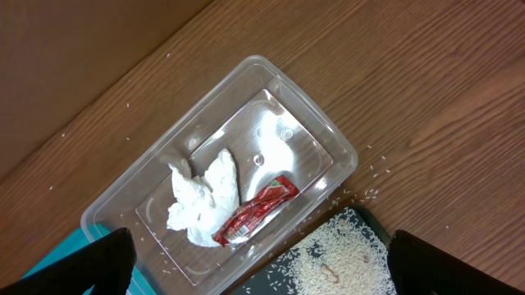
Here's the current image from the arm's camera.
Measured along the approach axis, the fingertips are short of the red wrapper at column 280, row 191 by twenty-five centimetres.
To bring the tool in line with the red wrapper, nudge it right.
